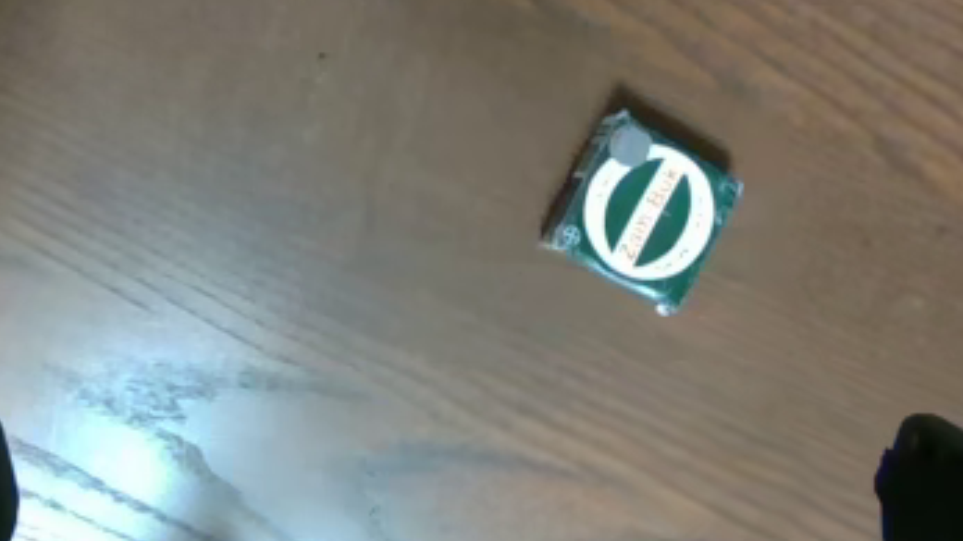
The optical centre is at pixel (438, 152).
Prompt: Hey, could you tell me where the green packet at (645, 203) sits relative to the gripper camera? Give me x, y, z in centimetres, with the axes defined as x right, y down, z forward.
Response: (8.5, 2.2, 37.7)

